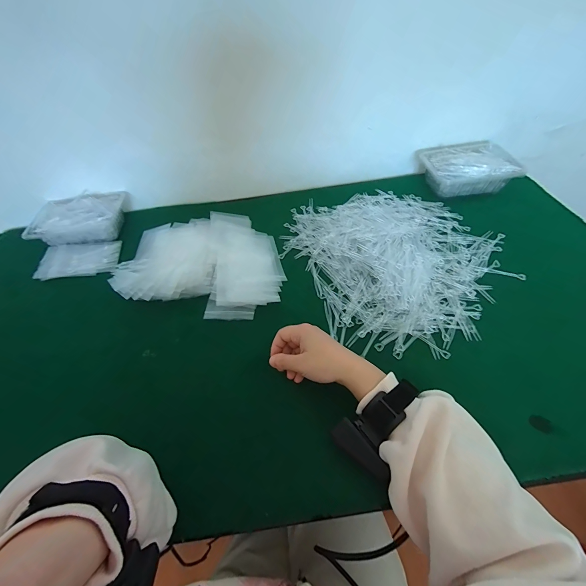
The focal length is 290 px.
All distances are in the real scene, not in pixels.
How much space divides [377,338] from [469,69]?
0.735 meters

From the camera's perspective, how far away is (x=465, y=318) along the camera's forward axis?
0.433m

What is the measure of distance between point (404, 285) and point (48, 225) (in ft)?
2.214

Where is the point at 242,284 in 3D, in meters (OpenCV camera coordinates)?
(-0.086, -0.014, 0.492)

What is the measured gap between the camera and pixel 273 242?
0.567 m

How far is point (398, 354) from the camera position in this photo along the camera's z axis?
408 mm

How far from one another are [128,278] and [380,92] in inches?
29.89

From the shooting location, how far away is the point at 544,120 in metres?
0.639

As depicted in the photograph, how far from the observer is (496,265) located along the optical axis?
1.614 feet

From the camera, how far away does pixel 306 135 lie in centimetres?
79.7

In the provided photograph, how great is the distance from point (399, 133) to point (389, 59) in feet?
0.565

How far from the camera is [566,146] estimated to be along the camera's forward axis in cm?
69.3

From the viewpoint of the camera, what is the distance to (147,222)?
62.7 cm

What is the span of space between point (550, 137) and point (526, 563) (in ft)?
2.747

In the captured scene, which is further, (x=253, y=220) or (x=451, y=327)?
(x=253, y=220)

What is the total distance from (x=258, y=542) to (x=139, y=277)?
1.565 ft

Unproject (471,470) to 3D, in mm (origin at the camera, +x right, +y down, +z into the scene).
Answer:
(164, 163, 264)

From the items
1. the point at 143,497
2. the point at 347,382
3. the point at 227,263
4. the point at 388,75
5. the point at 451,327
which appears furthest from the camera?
the point at 388,75

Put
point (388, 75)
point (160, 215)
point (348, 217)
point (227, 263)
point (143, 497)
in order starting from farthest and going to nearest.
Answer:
point (388, 75)
point (160, 215)
point (348, 217)
point (227, 263)
point (143, 497)

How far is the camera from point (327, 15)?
61.9cm

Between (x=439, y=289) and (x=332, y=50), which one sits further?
(x=332, y=50)

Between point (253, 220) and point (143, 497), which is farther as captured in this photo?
point (253, 220)

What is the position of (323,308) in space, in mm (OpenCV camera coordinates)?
(50, 24, 470)
